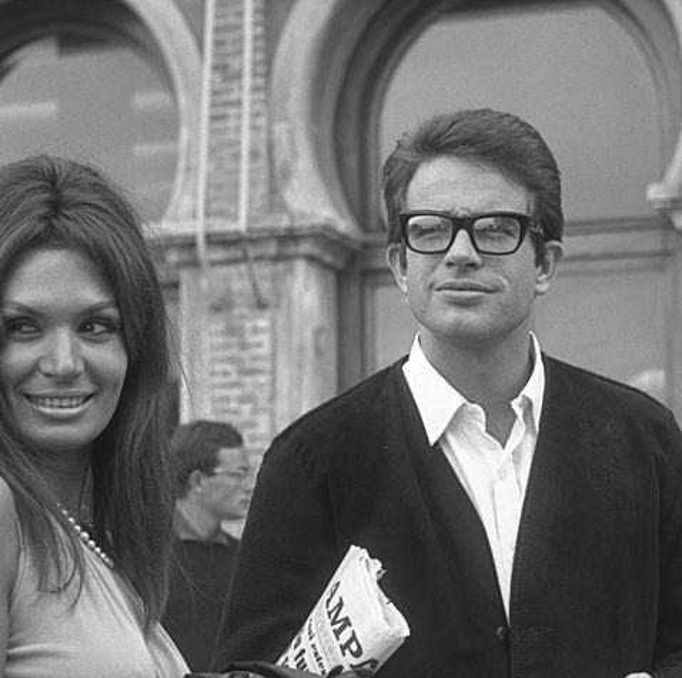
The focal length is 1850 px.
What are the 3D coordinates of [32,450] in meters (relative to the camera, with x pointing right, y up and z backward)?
(-0.37, -0.13, -2.22)

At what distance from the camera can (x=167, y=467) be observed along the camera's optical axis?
239cm

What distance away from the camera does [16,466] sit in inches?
84.3

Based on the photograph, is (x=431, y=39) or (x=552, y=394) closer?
(x=552, y=394)

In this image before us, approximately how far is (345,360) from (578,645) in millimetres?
9179

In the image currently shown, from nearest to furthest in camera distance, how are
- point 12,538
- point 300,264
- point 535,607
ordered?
point 12,538
point 535,607
point 300,264

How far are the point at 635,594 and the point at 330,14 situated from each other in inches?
353

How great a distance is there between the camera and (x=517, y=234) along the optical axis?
2602mm

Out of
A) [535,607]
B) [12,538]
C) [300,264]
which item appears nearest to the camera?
[12,538]

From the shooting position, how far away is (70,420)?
7.29 ft

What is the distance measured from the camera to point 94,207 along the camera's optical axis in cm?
227

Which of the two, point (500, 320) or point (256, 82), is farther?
point (256, 82)

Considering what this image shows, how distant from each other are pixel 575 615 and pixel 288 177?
8.72 meters

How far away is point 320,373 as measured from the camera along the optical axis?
36.7ft

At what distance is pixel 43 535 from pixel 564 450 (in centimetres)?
85

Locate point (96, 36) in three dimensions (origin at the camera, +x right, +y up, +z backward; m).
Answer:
(-1.63, 2.02, -12.45)

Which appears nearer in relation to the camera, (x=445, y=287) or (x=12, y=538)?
(x=12, y=538)

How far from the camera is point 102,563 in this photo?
2236mm

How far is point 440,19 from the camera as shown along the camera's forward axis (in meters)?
11.8

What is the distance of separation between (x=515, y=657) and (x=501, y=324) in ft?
1.53

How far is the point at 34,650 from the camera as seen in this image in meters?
2.07

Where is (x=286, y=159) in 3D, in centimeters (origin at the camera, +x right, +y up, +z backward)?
(-33, 108, -1118)

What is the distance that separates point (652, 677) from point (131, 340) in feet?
2.90
